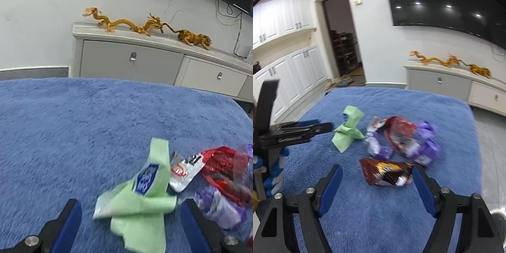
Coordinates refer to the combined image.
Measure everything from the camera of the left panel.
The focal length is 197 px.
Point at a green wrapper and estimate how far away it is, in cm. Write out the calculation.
Location: (138, 213)
Edges: (113, 188), (176, 203)
Size in the image = sqrt((176 - 113)^2 + (203 - 188)^2) = 65 px
True size: about 5.6 cm
Distance from the camera = focal length * true size / size in the image = 197 * 5.6 / 65 = 17.0 cm
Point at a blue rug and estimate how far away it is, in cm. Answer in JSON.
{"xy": [6, 158], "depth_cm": 18.8}
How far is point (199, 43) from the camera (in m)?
1.131
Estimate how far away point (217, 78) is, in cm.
120.8
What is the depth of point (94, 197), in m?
0.183
